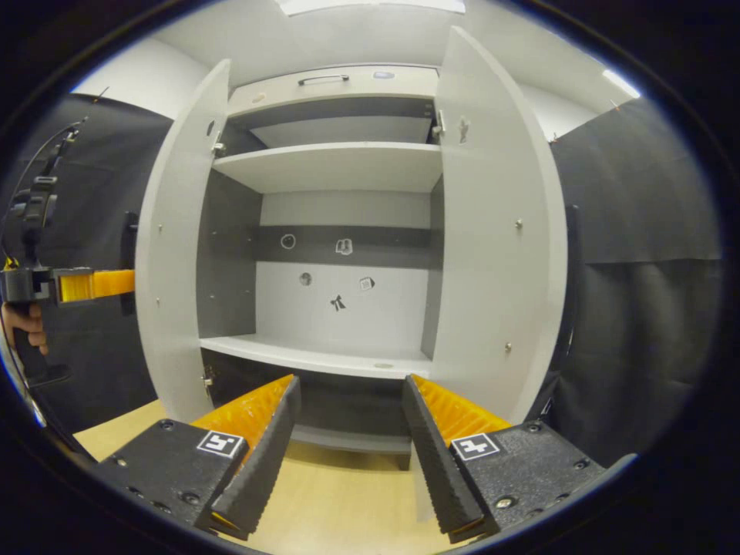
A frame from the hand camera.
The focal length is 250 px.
Would you say the shelves @ 327,166 sits under 1 m away from the camera?
Answer: yep
Would you say the shoe cabinet @ 335,231 sits under 1 m away from the camera?
Answer: yep
Would you say the spot at 449,236 sits under 0.5 m away from the camera?
Answer: yep
Would you say the spot at 437,367 sits under 0.6 m away from the camera?
Answer: yep
Would you say the spot at 252,427 sits under 0.04 m away from the camera?
Answer: nope
Would you say the spot at 352,352 sits under 1 m away from the camera?
Answer: yep
Distance of the spot at 232,339 from camera < 0.7 m?
Answer: yep
